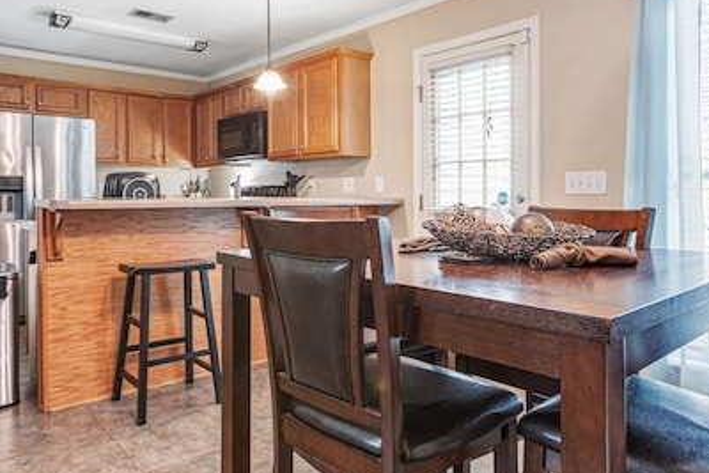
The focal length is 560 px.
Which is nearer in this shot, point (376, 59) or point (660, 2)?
point (660, 2)

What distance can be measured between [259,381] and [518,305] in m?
2.52

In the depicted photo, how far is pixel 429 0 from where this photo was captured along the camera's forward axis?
383cm

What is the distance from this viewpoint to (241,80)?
526 cm

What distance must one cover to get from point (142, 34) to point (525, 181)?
3.08m

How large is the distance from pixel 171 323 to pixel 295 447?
1.99 meters

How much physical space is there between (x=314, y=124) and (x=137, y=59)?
7.17 ft

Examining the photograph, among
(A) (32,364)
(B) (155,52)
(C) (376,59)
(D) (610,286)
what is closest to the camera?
(D) (610,286)

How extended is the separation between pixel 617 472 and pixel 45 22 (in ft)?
15.4

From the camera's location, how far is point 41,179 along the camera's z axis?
14.5 feet

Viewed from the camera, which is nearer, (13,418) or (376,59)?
(13,418)

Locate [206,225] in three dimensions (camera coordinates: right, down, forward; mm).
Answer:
(-867, -65, 3218)

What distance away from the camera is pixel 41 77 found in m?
4.99

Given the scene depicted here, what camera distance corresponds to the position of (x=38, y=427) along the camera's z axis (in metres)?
2.51

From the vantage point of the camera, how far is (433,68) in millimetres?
3851

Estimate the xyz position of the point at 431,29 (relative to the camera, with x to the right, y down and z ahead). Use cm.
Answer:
(52, -142, 384)

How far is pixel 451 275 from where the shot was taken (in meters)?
1.23

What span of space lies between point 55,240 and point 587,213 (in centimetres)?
241

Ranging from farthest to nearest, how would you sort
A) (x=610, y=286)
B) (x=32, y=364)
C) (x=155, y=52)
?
1. (x=155, y=52)
2. (x=32, y=364)
3. (x=610, y=286)

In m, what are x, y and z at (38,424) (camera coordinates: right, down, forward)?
(-1.47, 0.87, 2.54)

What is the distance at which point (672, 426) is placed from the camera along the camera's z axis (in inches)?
48.1

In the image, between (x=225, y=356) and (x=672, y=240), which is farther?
(x=672, y=240)

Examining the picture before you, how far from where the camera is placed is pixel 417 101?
3976mm
